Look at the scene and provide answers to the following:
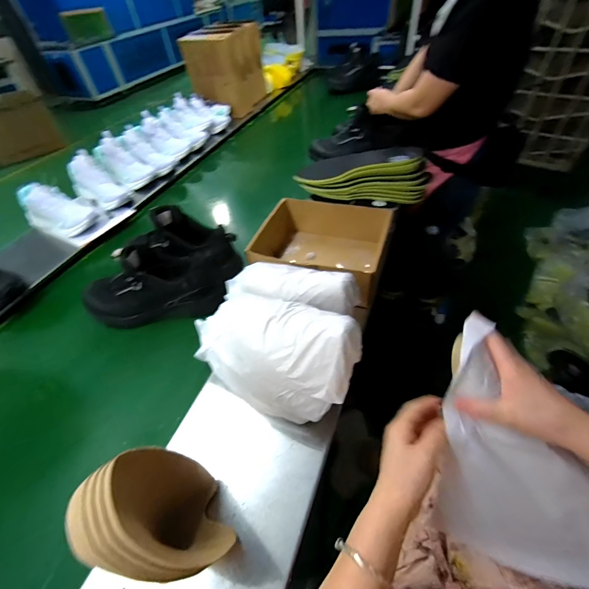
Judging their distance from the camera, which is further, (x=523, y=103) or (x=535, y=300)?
(x=523, y=103)

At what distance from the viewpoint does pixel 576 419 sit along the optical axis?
28.6 centimetres

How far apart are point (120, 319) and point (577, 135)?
232.9 cm

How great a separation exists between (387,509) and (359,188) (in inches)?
23.72

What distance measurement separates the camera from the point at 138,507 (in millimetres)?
333

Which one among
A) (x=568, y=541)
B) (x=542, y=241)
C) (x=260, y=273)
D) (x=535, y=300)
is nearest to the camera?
(x=568, y=541)

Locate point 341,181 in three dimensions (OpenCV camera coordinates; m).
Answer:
(0.108, -0.263, 0.688)

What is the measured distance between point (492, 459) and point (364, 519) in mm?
157

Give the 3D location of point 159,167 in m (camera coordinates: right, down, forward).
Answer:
(-0.449, -0.424, 0.990)

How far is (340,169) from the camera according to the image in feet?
2.568

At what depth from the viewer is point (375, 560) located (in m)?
0.284

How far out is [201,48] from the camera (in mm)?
1179

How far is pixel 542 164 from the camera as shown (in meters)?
1.838

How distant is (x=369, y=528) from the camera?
298mm

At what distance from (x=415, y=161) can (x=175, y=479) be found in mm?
713

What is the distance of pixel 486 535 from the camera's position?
1.107 feet

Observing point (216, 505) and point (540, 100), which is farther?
point (540, 100)

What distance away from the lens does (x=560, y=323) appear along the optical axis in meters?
1.136

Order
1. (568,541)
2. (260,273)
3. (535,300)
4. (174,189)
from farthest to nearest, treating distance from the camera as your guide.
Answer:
1. (535,300)
2. (174,189)
3. (260,273)
4. (568,541)

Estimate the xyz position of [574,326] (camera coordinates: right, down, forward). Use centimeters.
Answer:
(101.2, 11.7, 107.4)

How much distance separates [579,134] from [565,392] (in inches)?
65.88

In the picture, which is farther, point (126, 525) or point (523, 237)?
point (523, 237)

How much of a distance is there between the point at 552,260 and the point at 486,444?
1.493 metres
